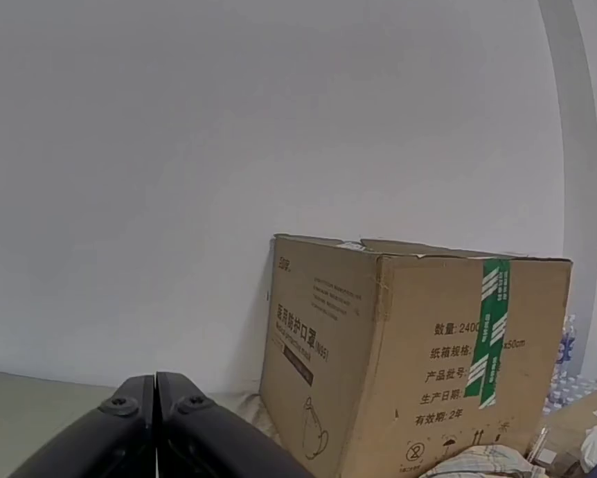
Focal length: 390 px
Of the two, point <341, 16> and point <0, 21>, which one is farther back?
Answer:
Point <341, 16>
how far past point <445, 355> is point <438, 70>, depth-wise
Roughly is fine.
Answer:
70 cm
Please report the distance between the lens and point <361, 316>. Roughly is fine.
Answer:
66 cm
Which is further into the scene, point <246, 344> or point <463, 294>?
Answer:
Point <246, 344>
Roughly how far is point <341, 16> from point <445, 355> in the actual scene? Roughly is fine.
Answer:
110 cm
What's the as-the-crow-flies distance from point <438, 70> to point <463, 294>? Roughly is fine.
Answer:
102 cm
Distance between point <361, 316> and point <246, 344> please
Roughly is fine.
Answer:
62 cm
